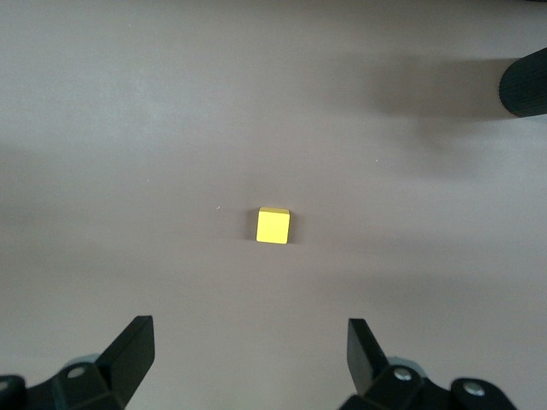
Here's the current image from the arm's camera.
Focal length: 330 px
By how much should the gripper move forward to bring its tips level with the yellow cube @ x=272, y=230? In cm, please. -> 37.3cm along the approach axis.
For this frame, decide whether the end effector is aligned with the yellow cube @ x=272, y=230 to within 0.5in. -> no
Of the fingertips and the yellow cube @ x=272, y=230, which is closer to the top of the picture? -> The yellow cube @ x=272, y=230 is nearer the top of the picture than the fingertips.
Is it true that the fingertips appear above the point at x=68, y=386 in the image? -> Yes.
